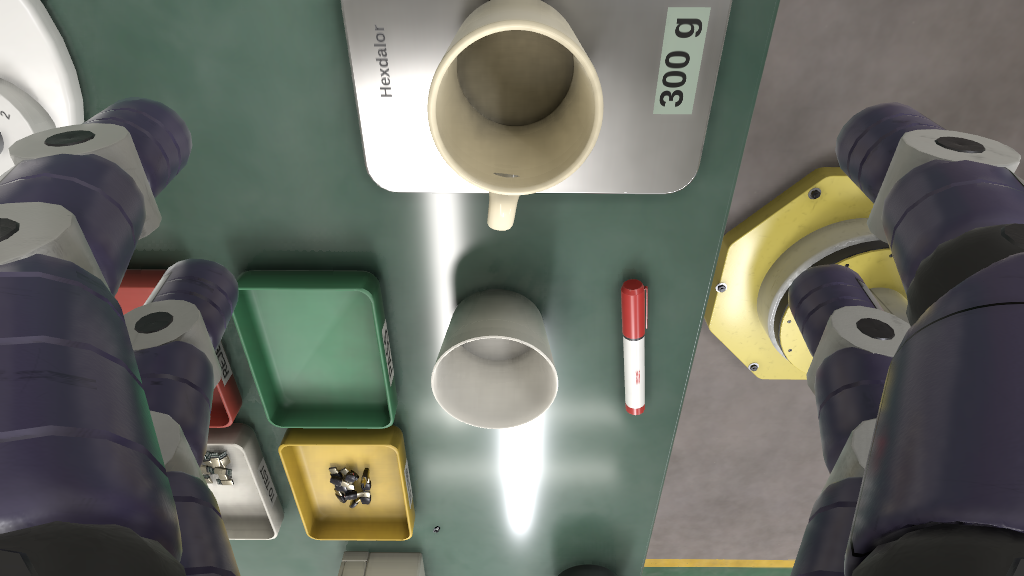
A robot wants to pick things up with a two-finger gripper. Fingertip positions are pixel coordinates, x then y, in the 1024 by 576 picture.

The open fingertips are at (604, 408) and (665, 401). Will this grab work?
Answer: No

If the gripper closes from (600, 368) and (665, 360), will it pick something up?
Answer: Yes

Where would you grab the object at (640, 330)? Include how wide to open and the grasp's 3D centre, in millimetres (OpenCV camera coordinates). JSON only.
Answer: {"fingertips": [[609, 348], [654, 345]], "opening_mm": 37, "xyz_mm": [100, 49, 477]}

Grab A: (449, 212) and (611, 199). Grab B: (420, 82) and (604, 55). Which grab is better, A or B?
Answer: B

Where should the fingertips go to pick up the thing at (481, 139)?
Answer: [[439, 50], [593, 60]]

